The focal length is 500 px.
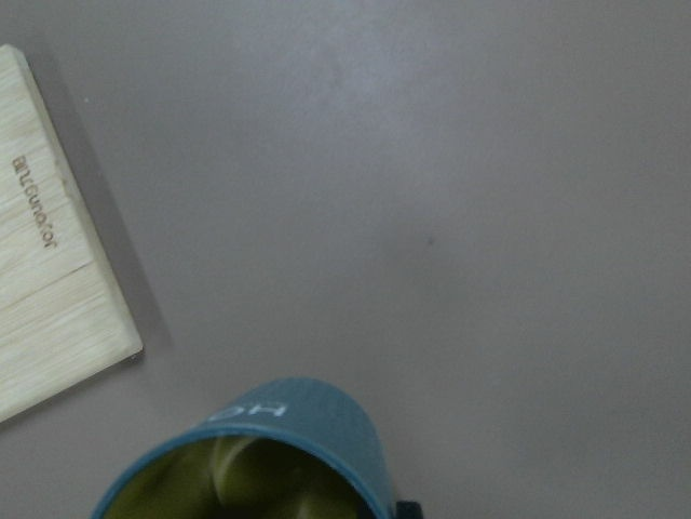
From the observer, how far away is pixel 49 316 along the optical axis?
0.320m

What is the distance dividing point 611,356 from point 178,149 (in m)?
0.303

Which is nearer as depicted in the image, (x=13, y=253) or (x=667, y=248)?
(x=667, y=248)

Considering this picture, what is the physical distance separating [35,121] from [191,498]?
0.276 m

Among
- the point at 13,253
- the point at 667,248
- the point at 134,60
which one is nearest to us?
the point at 667,248

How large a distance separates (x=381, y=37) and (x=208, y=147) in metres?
0.137

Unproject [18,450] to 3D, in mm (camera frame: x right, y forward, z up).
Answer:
(-218, 331, -128)

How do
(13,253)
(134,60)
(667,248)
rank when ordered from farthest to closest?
(134,60) → (13,253) → (667,248)

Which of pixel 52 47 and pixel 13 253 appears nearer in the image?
pixel 13 253

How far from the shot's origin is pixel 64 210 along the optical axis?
1.070 ft

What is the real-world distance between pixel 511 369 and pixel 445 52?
205 mm

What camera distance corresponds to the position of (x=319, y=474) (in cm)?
24.6

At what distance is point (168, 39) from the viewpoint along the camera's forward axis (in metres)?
0.351

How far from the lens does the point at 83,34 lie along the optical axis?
0.358 metres

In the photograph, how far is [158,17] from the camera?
35.4 cm

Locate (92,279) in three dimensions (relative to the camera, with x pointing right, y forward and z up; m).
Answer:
(-0.163, 0.319, -0.014)

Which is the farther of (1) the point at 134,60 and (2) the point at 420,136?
(1) the point at 134,60

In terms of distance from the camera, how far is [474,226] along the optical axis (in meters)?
0.310

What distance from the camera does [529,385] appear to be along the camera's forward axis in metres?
0.294

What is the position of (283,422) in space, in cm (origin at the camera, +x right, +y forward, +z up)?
(-2.2, 17.3, -5.7)

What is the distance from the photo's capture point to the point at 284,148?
0.332 m

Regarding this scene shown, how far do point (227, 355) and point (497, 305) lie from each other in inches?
6.76

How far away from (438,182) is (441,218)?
2.4cm
